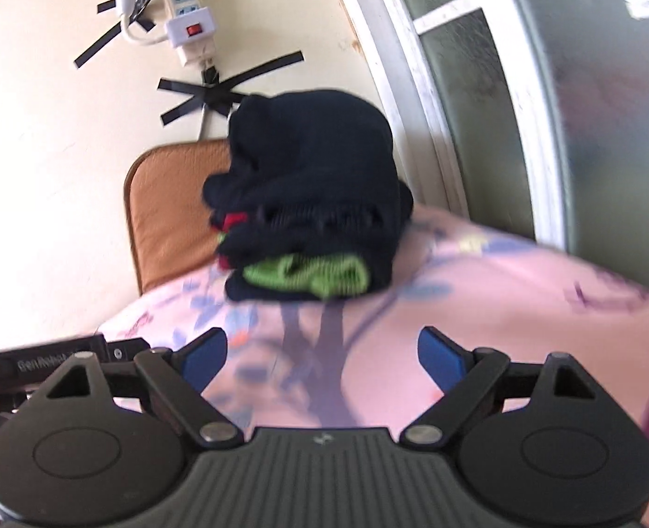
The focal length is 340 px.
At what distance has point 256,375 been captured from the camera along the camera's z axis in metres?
0.241

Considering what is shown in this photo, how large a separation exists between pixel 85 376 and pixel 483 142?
1.637 feet

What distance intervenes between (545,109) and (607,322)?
0.211 metres

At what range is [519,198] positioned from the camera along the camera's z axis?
0.406m

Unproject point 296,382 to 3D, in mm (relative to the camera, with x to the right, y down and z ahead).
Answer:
(-18, 79, 221)

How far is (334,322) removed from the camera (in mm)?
269

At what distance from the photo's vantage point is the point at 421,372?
0.627 feet

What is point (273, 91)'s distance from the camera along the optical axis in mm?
473

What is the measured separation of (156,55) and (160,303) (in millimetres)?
366

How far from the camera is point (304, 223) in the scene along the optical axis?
10.70 inches

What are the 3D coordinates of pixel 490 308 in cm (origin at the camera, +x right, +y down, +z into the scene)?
(11.2, 3.0, 21.4)

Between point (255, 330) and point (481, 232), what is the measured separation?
0.753 feet

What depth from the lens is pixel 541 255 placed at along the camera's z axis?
239 mm

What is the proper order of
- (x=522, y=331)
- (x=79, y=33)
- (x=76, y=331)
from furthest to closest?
(x=76, y=331) → (x=79, y=33) → (x=522, y=331)

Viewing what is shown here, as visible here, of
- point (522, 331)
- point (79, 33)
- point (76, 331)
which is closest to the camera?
point (522, 331)

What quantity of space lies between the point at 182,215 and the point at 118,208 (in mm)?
106

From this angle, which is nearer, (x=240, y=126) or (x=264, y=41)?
(x=240, y=126)

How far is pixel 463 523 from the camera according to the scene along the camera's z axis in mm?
36

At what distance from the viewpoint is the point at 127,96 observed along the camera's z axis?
1.337 ft

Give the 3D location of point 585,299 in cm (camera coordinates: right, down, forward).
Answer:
(16.9, 2.5, 17.8)

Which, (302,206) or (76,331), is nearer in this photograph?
(302,206)

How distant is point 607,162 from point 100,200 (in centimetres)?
63.4
